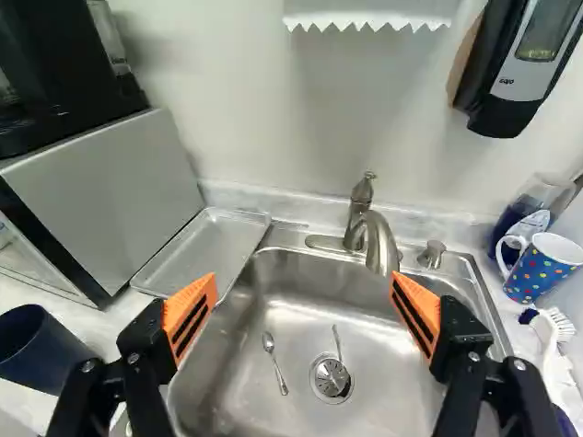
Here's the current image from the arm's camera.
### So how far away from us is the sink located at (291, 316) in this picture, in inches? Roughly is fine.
24in

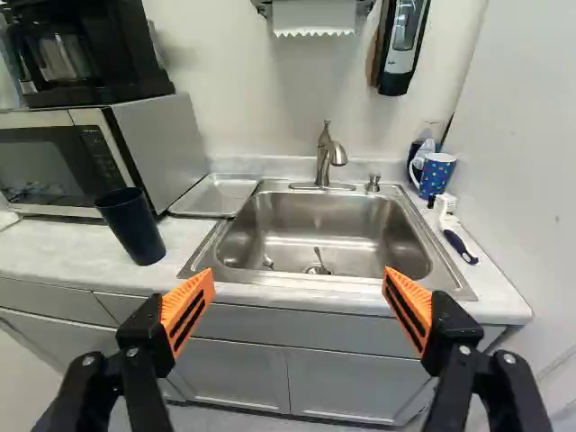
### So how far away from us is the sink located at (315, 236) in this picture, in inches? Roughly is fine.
32in

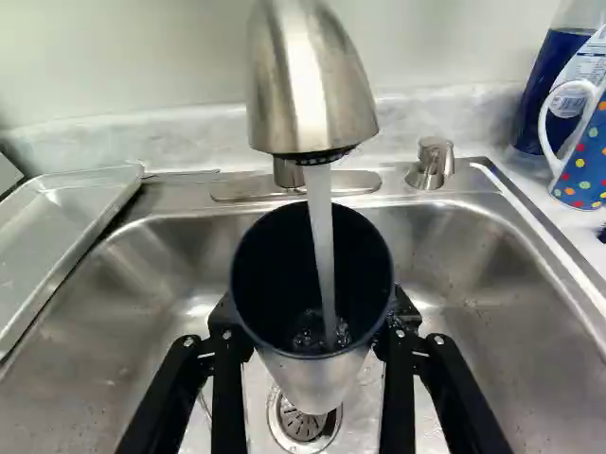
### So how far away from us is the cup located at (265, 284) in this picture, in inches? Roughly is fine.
6in

